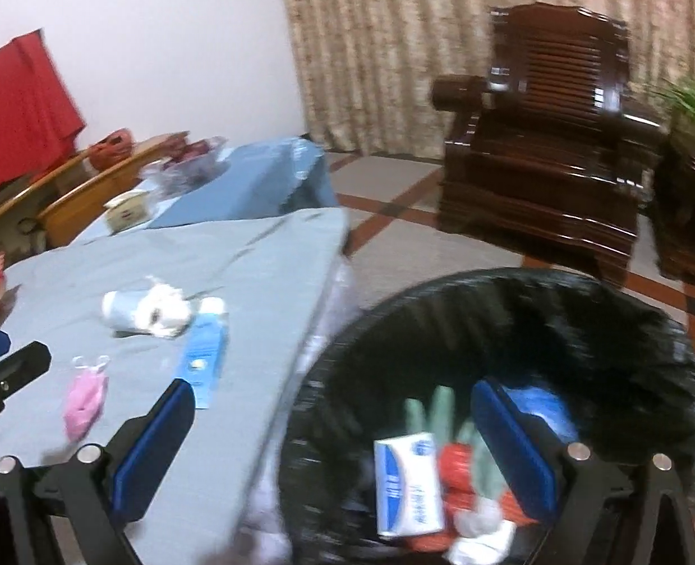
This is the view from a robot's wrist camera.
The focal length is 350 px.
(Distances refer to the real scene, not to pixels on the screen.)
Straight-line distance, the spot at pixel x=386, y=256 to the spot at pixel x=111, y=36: 188.2 centimeters.
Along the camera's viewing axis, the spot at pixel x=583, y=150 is 109.4 centimeters out.
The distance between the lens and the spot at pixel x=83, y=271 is 56.6 centimeters.
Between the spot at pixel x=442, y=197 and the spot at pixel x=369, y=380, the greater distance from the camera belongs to the spot at pixel x=442, y=197.
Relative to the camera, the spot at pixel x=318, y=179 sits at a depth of 113.1 centimeters.
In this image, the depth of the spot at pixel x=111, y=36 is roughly 116.9 centimeters.
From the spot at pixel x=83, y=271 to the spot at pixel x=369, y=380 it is 63.9 centimeters.
